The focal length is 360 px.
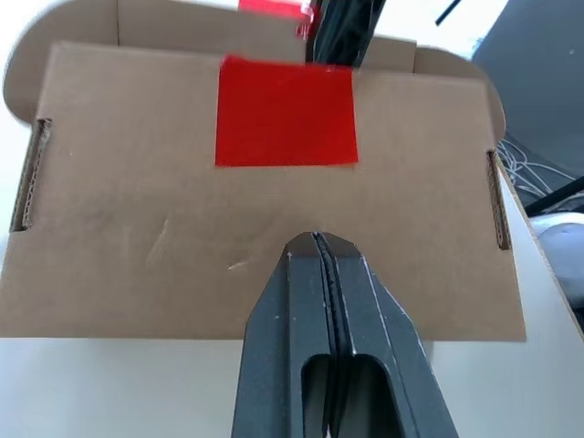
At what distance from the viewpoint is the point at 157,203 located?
0.10 m

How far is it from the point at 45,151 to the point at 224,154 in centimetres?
5.2

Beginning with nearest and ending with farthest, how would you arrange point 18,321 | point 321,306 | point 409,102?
point 321,306 → point 18,321 → point 409,102

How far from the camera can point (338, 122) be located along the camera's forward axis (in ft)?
0.38

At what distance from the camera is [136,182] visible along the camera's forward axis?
10.4 centimetres

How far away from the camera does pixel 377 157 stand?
0.378 ft

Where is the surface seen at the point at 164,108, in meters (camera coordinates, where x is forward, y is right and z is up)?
(0.111, -0.039, 0.035)

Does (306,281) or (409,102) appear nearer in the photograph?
(306,281)

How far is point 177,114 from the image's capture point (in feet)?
0.36

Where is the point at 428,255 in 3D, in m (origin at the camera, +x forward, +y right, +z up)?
(0.108, 0.042, -0.011)

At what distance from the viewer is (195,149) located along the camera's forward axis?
10.9 cm

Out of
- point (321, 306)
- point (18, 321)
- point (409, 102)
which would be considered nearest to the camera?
point (321, 306)

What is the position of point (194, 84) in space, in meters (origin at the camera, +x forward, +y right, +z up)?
(0.114, -0.031, 0.044)

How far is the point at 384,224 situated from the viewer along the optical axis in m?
0.11

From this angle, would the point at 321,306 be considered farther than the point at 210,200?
No

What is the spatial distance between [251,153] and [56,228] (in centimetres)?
5.9

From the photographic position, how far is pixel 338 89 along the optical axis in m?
0.12

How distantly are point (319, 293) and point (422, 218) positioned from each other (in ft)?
0.19

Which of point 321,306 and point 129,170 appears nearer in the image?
point 321,306

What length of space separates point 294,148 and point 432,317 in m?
0.07

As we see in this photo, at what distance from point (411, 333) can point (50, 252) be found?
94 mm

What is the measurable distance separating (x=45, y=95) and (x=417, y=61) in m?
0.17

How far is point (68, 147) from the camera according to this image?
0.10 m
